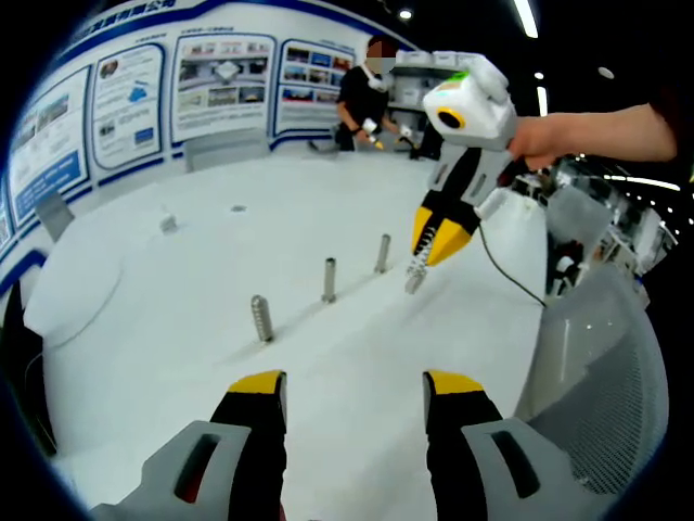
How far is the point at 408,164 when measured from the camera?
118.3 cm

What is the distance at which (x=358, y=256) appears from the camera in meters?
0.361

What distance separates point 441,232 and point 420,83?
387.5 cm

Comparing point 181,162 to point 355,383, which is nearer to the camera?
point 355,383

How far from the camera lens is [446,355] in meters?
0.224

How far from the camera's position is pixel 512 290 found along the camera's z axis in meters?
0.333

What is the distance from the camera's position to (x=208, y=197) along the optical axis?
0.520 m

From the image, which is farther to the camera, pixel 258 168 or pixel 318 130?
pixel 318 130

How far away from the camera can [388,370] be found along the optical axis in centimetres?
20.6

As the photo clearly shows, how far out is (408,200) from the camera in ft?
2.060

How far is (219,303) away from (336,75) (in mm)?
2741

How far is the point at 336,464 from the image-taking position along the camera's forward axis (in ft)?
0.421

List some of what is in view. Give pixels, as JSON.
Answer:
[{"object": "spring", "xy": [418, 270]}]

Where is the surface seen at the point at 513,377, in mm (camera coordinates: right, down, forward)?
(189, 130, 196)

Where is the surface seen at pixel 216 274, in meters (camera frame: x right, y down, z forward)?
(-0.190, 0.012, 0.286)

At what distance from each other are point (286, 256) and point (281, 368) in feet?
0.605

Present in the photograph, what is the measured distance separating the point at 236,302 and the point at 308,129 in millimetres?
2450

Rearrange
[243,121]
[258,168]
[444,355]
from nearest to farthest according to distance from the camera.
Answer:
[444,355]
[258,168]
[243,121]
